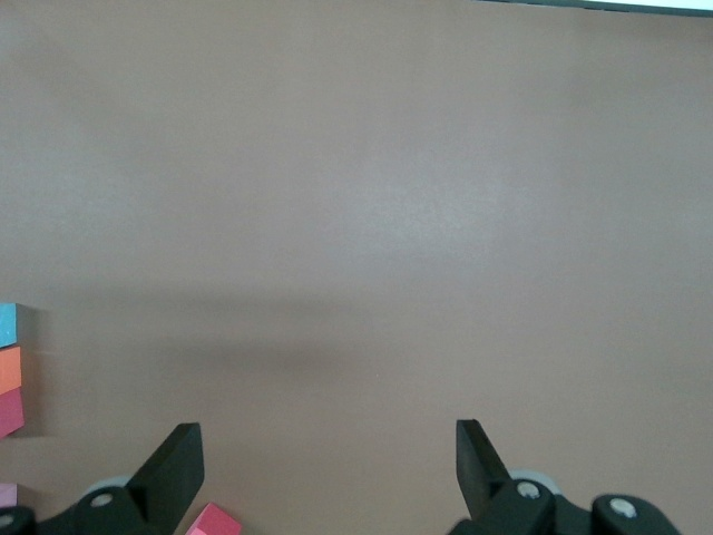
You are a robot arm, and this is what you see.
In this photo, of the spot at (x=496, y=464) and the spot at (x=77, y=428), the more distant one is the spot at (x=77, y=428).
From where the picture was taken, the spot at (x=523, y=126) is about 61.6 cm away.
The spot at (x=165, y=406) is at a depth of 63.4 cm.
